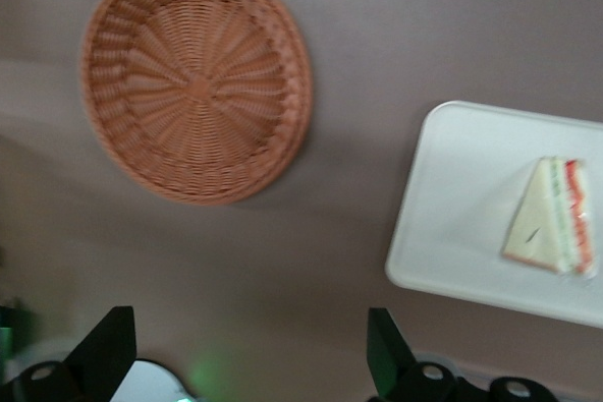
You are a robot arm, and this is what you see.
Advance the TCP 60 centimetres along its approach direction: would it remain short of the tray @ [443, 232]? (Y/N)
N
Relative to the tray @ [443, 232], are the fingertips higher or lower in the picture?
Lower
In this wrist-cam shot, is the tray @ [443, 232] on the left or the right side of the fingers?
Right
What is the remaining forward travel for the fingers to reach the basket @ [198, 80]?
37.5 centimetres
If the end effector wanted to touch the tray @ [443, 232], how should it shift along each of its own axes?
Right 23.2 centimetres, down 7.3 centimetres, forward 36.7 centimetres
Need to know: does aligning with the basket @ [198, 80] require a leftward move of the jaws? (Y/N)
Y
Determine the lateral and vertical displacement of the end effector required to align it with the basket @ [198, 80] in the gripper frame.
Left 9.7 centimetres, up 12.9 centimetres
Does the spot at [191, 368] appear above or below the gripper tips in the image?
Below
